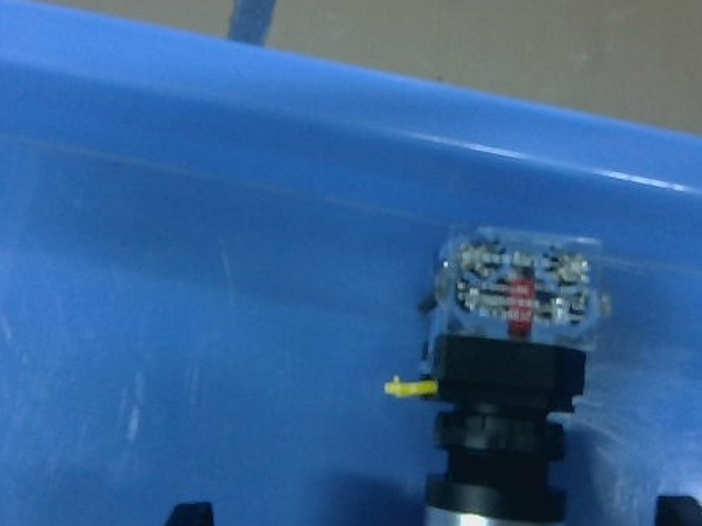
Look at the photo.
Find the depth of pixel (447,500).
roughly 14.7 cm
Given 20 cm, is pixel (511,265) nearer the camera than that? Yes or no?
yes
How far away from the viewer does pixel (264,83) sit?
roughly 15.5 cm
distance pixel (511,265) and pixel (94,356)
roughly 9.9 cm
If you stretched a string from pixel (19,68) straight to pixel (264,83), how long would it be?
roughly 5.2 cm
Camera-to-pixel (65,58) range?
roughly 15.4 cm
